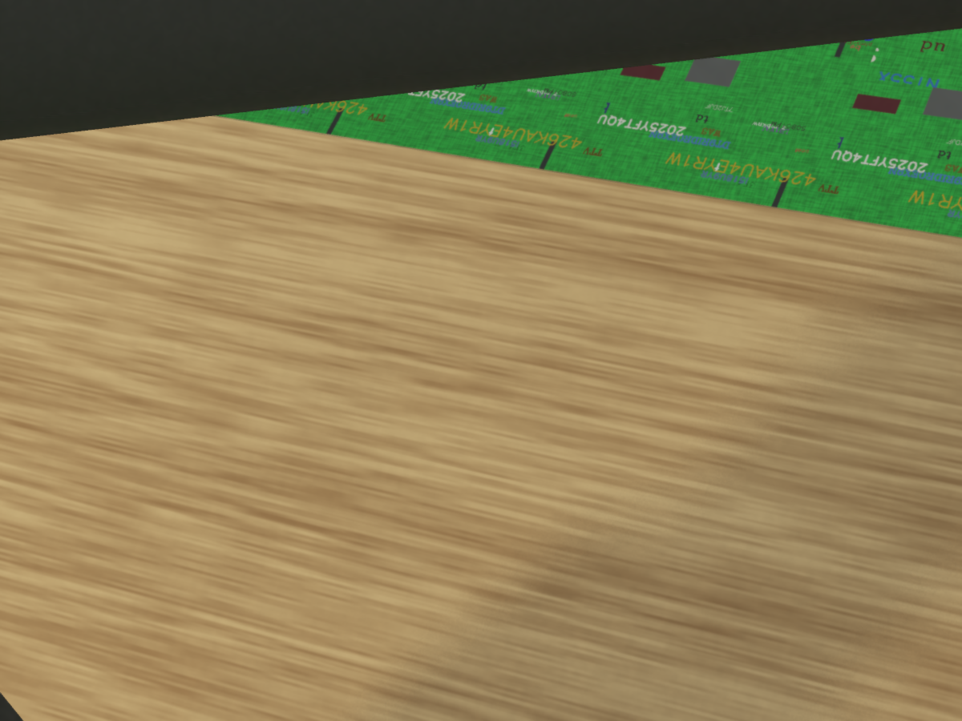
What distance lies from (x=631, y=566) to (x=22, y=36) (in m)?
0.455

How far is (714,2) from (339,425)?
1.534ft

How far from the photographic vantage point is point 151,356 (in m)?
0.844

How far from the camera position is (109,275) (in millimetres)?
872

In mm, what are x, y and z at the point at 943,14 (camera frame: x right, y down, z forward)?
(72, -54, 371)

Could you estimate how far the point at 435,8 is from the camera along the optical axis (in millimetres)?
332

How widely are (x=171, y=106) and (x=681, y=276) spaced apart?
0.475 m

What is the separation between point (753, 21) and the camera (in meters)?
0.357

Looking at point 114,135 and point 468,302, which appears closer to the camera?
point 468,302

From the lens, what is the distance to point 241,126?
897mm

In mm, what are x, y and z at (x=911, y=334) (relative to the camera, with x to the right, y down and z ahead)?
(138, -8, 763)

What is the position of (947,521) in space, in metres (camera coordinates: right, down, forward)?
(0.141, 0.049, 0.721)

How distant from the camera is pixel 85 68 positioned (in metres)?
0.323

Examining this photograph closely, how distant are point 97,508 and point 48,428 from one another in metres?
0.043

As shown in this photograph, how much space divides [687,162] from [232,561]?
115.5cm

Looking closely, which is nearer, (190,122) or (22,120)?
(22,120)

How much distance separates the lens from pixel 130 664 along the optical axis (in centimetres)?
77.2

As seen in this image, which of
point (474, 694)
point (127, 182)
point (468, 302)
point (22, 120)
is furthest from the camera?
point (127, 182)

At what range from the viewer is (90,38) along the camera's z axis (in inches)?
12.49

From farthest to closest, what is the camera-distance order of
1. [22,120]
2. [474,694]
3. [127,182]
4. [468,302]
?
1. [127,182]
2. [468,302]
3. [474,694]
4. [22,120]

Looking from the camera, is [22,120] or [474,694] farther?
[474,694]

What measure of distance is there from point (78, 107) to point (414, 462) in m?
0.464

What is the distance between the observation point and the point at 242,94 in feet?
1.111
